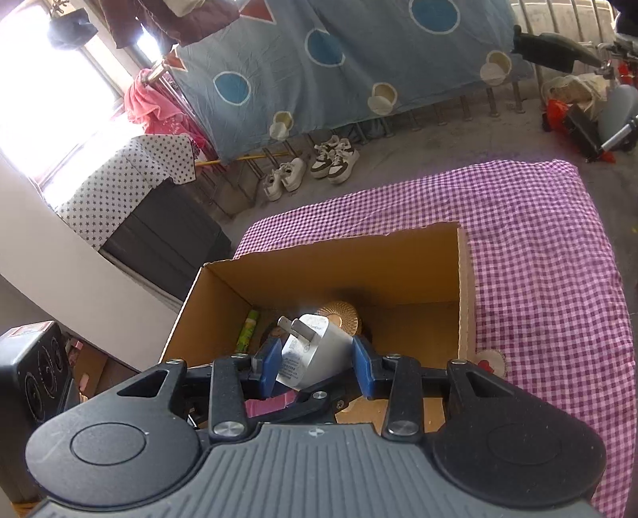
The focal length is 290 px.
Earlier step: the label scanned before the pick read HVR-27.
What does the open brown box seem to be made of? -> Cardboard
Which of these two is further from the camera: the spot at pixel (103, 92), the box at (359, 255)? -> The spot at pixel (103, 92).
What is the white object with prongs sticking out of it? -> A plug-in power adapter
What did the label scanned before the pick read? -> The label read HVR-27.
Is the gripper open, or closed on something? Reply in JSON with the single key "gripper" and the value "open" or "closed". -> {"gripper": "closed"}
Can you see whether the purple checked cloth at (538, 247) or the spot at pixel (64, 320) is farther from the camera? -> The spot at pixel (64, 320).
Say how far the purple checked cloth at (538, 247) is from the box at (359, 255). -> 7.6 inches.
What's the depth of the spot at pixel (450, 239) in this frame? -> 8.0 inches.
